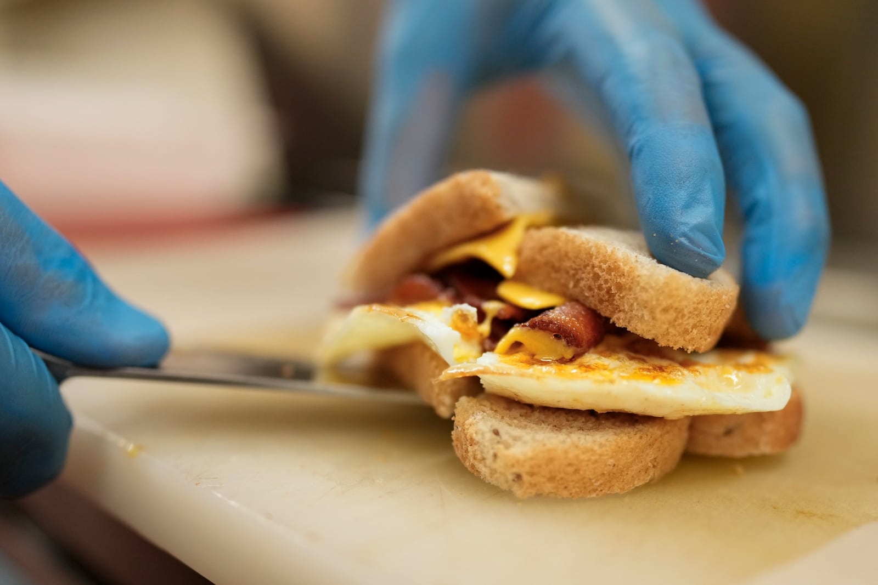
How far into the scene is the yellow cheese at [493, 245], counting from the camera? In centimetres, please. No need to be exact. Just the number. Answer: 25
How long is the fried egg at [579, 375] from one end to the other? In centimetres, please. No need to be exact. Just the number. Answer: 11
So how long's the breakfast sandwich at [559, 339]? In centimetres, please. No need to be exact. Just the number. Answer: 12
